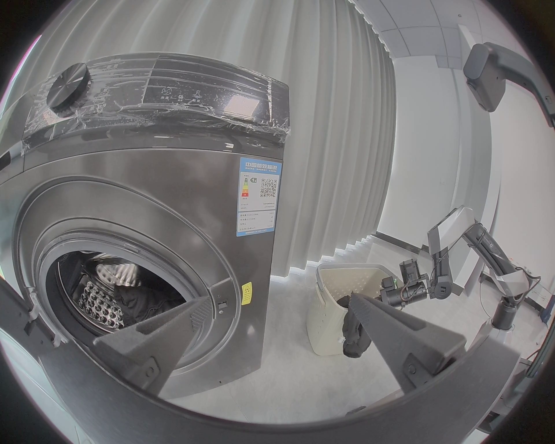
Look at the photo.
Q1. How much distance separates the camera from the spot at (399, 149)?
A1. 1632 millimetres

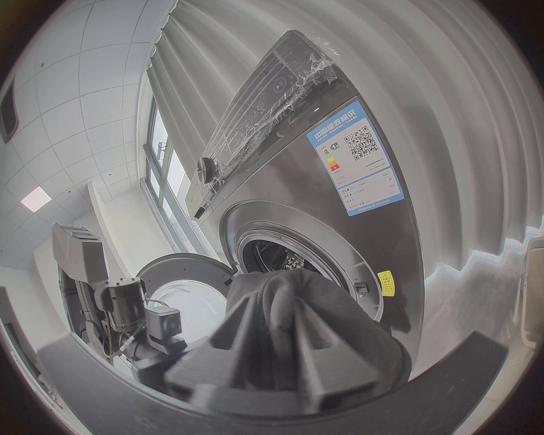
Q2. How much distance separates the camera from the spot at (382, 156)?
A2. 117 millimetres

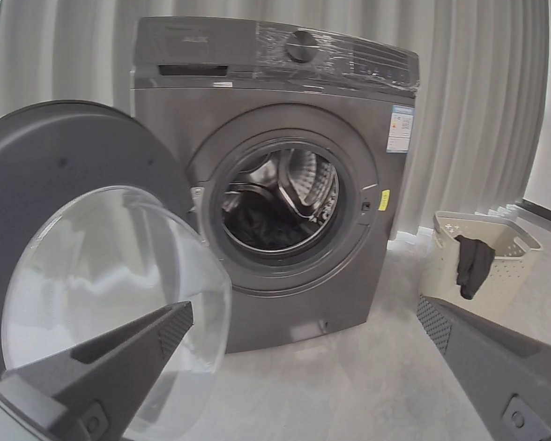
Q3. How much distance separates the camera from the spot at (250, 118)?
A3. 413 millimetres

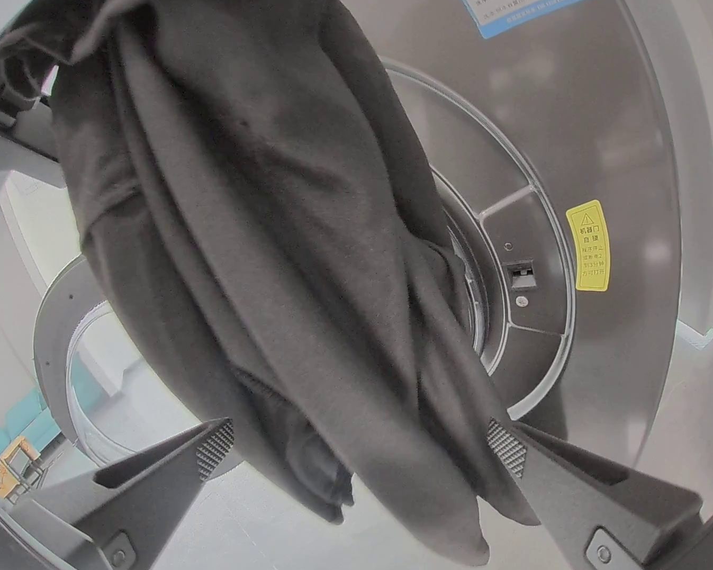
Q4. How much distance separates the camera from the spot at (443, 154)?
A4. 154 millimetres

